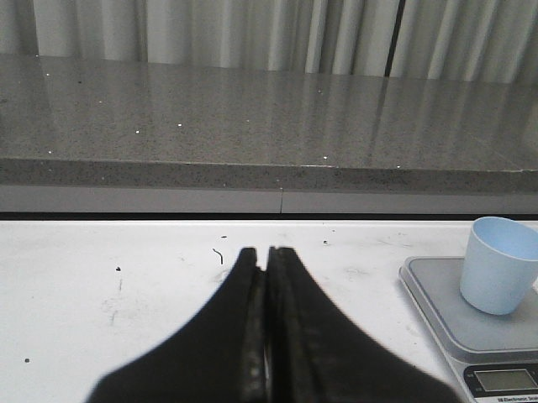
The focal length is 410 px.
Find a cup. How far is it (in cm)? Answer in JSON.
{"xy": [498, 265], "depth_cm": 40.1}
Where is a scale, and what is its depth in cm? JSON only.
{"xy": [471, 323], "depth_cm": 42.4}
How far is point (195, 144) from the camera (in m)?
0.636
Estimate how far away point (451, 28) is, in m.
1.132
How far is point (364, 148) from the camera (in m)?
0.674
